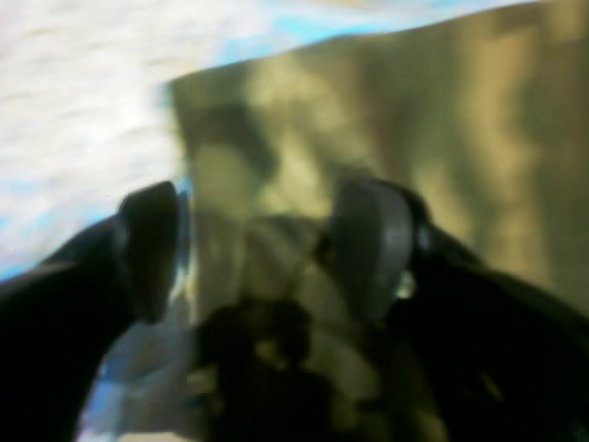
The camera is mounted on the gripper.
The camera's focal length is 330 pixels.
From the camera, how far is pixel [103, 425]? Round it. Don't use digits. eleven centimetres
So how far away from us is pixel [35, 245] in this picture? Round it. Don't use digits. twelve centimetres
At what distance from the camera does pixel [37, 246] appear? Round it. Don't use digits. twelve centimetres
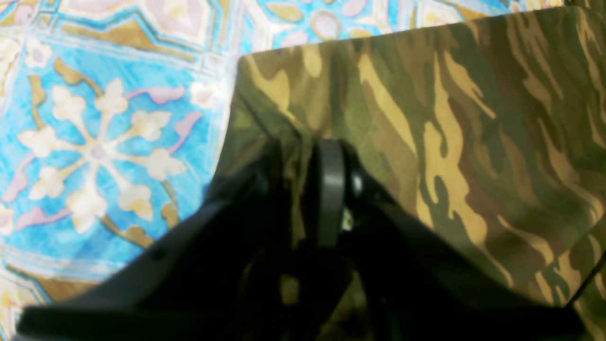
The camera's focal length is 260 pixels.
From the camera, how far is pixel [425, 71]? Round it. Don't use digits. sixteen centimetres
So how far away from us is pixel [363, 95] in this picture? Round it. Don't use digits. fifteen centimetres
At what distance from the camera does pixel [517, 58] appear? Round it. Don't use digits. seventeen centimetres
